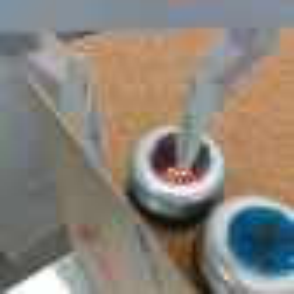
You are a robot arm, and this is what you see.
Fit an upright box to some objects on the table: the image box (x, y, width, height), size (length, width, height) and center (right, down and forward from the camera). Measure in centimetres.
1. silver bowl: [130, 126, 98, 94]; [6.3, 5.9, 4.1]; [2.1, 2.3, 26.1] cm

